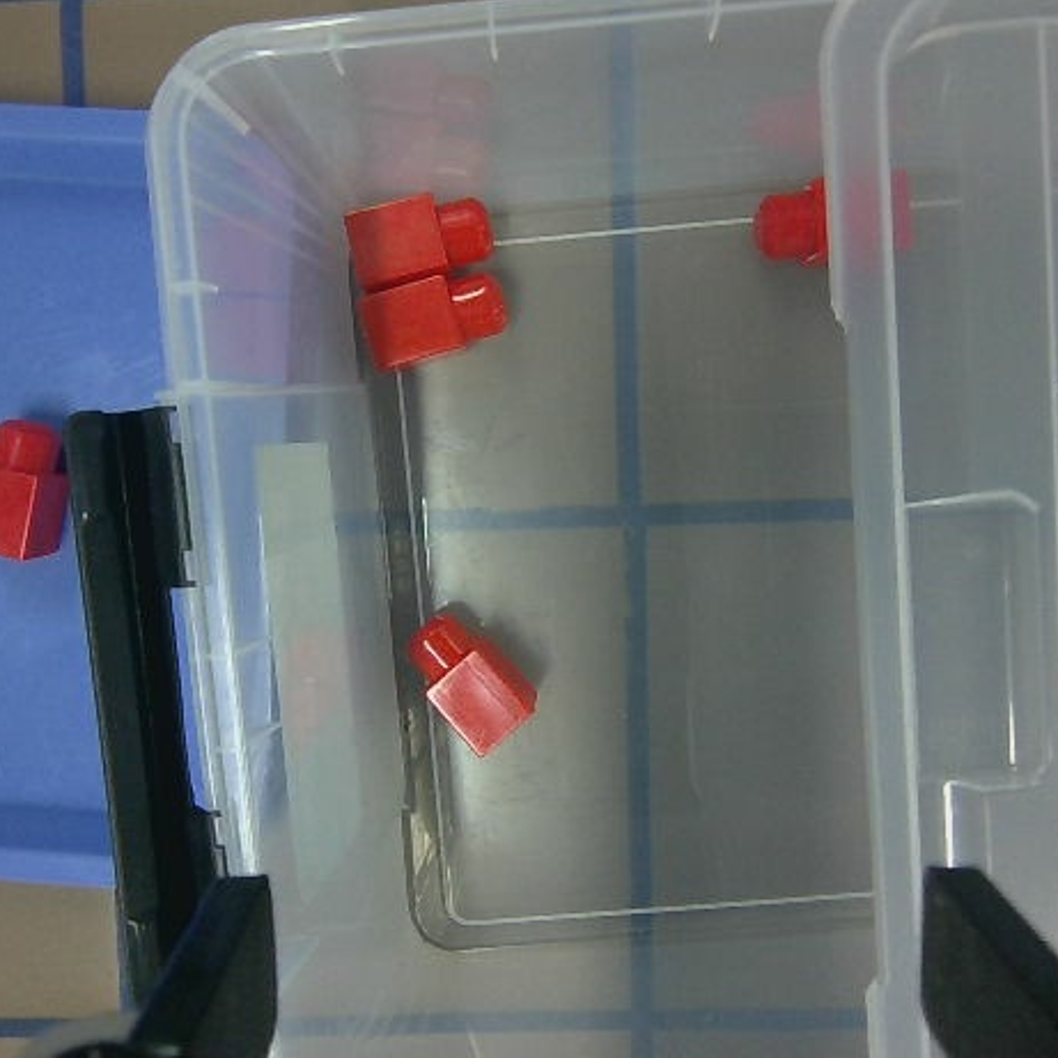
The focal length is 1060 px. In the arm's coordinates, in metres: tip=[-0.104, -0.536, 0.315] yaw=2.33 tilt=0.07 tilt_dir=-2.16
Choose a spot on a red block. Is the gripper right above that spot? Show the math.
Red block: pixel (14, 496)
Where the gripper would land: (555, 611)
Offset right in the image ~ -0.226 m
Offset up in the image ~ 0.057 m
Image right, in the arm's axes = (cos(yaw), sin(yaw)) = (cos(2.33), sin(2.33)) = (-0.688, 0.725)
Image up, in the arm's axes = (-sin(yaw), cos(yaw)) = (-0.725, -0.688)
Move = offset right * image right + offset up * image up = -0.226 * (-0.688, 0.725) + 0.057 * (-0.725, -0.688) = (0.114, -0.203) m
Target = tip + move = (-0.104, -0.536) + (0.114, -0.203) = (0.010, -0.739) m
Length of the move = sqrt(0.114**2 + (-0.203)**2) = 0.233 m
Lined up (within 0.02 m)? 0.233 >= 0.02, so no
